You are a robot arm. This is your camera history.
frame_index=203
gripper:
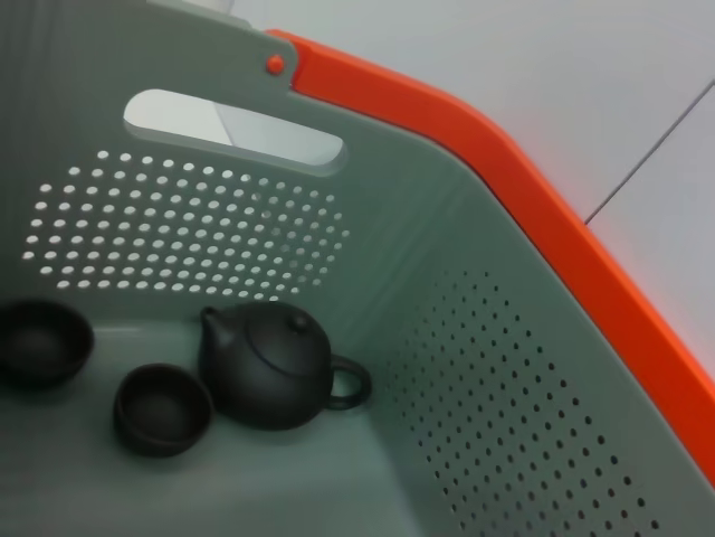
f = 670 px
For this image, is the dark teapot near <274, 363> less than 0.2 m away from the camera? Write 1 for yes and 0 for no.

0

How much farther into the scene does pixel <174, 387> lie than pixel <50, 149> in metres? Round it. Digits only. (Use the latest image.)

0.06

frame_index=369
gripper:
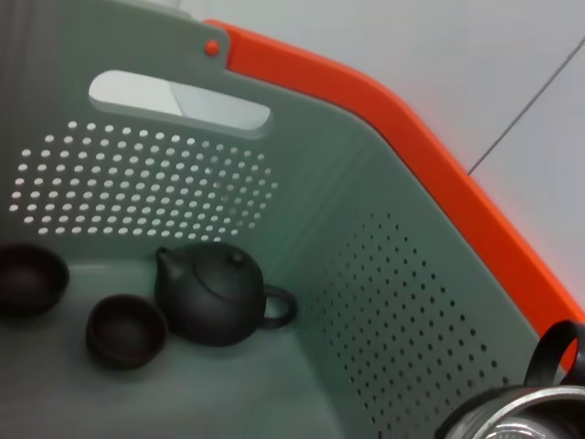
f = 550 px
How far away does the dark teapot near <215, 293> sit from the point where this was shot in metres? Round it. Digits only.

0.36

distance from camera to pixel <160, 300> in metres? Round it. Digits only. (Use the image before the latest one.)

0.37

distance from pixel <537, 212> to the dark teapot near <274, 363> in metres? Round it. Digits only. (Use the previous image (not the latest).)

0.15

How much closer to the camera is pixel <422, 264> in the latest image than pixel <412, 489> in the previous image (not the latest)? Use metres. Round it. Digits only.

0.05

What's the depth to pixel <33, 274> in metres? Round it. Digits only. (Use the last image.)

0.34

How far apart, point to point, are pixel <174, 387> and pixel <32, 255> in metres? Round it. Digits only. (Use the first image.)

0.09

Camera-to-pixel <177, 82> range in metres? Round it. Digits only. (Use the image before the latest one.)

0.29

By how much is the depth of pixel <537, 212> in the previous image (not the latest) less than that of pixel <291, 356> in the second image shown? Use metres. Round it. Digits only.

0.07

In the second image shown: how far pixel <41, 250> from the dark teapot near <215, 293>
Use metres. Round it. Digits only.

0.11

